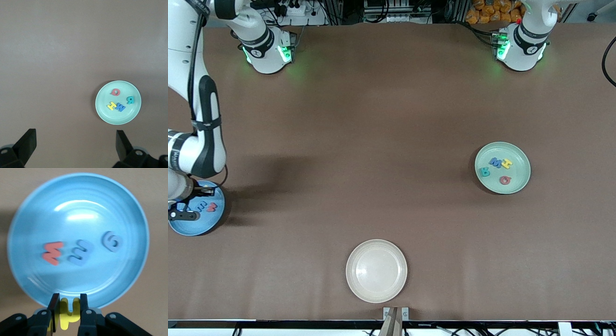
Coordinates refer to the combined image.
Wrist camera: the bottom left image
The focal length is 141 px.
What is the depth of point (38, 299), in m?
0.198
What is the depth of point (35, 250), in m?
0.195
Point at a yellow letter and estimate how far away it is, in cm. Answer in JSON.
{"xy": [67, 317], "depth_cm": 14.3}
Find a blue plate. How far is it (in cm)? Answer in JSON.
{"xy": [35, 205], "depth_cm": 17.0}
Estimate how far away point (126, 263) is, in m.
0.226
